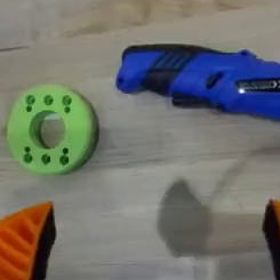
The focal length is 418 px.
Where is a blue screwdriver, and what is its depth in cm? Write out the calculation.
Pixel: (238, 86)
Edge pixels: (246, 114), (255, 56)
Span in pixels = √((255 − 246)² + (114 − 56)²) = 59 px
Actual span ≈ 4.9 cm
Distance from the camera = focal length × actual span ÷ span in pixels = 418 × 4.9 ÷ 59 = 34.7 cm
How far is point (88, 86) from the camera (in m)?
0.416
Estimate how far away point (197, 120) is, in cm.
39.3
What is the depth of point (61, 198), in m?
0.424
